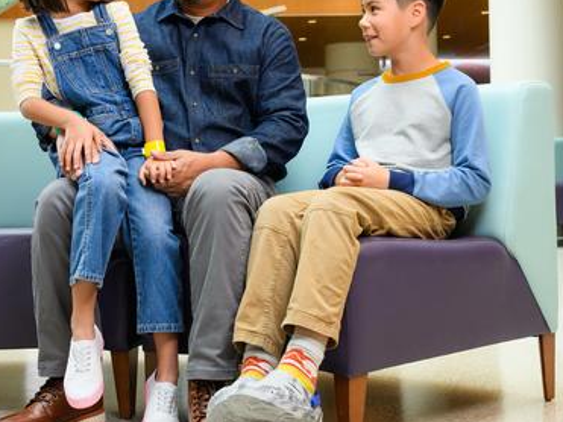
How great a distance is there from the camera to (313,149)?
245 cm

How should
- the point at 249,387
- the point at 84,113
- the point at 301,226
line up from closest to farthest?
the point at 249,387 < the point at 301,226 < the point at 84,113

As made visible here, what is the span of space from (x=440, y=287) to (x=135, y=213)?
0.66 m

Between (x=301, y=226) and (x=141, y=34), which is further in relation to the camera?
(x=141, y=34)

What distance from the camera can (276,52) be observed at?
6.94 ft

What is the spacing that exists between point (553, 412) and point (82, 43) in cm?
138

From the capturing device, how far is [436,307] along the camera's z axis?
1.84m

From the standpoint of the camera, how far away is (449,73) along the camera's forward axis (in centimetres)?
206

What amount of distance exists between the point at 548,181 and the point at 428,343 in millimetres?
537

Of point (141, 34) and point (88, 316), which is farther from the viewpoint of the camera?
point (141, 34)

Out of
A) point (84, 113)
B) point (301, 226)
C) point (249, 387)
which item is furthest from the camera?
point (84, 113)

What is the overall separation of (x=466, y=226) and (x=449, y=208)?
0.11 m

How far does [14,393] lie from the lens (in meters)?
2.31

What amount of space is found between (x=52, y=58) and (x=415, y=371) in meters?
1.33

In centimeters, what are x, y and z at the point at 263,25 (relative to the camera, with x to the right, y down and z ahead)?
(-5, -46, 216)

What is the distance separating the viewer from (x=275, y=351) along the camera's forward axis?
167 centimetres

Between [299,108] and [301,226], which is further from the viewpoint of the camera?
[299,108]

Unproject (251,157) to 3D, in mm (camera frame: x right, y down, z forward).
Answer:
(-69, -122, 1972)

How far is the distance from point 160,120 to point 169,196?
0.60 feet

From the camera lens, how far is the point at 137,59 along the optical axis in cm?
203

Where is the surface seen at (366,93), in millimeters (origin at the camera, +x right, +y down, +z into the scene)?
(212, -294, 2179)

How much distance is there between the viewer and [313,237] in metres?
1.67

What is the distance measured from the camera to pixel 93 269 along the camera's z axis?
5.80 ft
